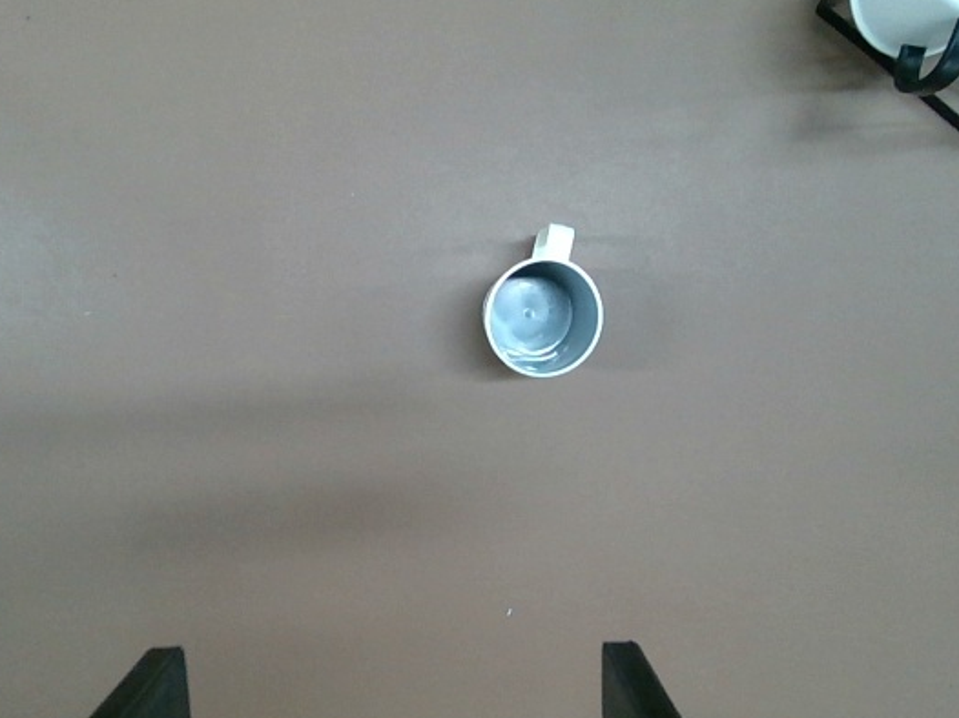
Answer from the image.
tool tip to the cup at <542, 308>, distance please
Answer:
The straight-line distance between the gripper tips and the cup at <542, 308> is 17.3 inches.
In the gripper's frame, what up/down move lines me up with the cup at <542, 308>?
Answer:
In the gripper's frame, the vertical correction needed to align with the cup at <542, 308> is 3.3 inches up.
